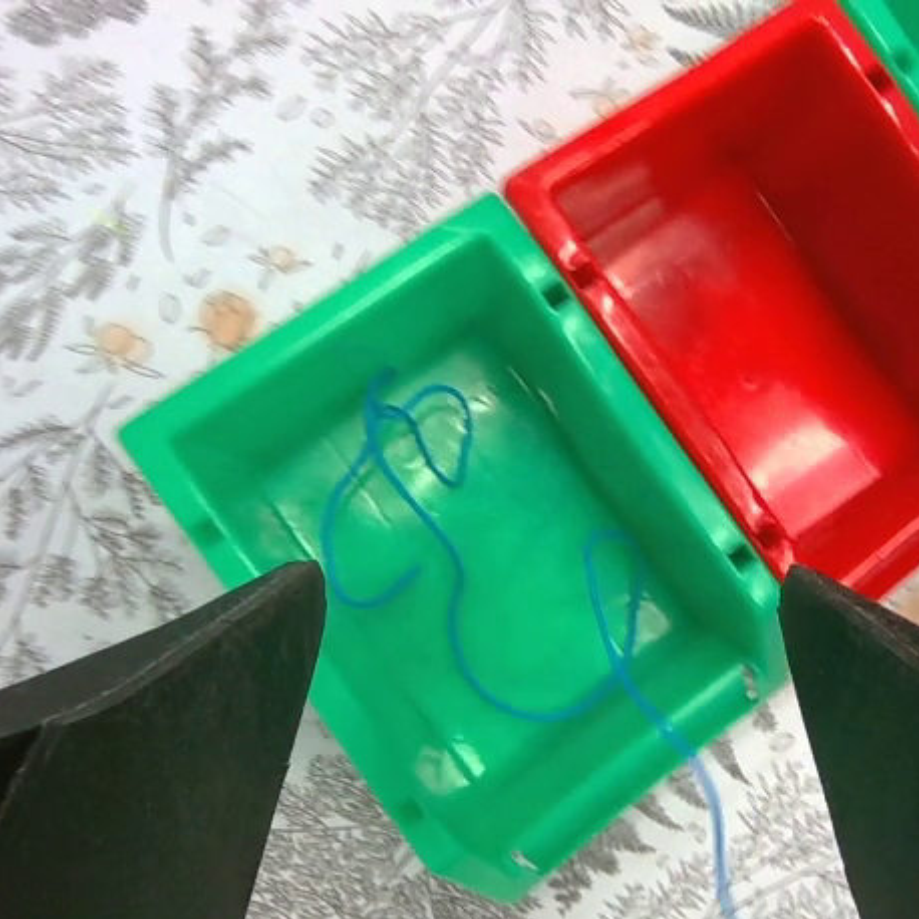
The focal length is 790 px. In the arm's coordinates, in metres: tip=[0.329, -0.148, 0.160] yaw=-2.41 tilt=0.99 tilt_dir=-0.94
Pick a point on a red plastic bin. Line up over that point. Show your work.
Red plastic bin: pixel (779, 249)
Where the gripper would land: (501, 576)
Offset right in the picture ≈ 0.109 m
Offset up in the picture ≈ 0.127 m
Picture right, in the arm's axes = (cos(yaw), sin(yaw)) = (cos(-2.41), sin(-2.41)) = (-0.744, -0.668)
Picture up, in the arm's axes = (-sin(yaw), cos(yaw)) = (0.668, -0.744)
Move = offset right * picture right + offset up * picture up = 0.109 * (-0.744, -0.668) + 0.127 * (0.668, -0.744) = (0.004, -0.167) m
Goal = tip + move = (0.329, -0.148) + (0.004, -0.167) = (0.333, -0.315) m
Length of the move = sqrt(0.004^2 + (-0.167)^2) = 0.167 m
Lined up already (within 0.02 m)? 0.167 >= 0.02, so no
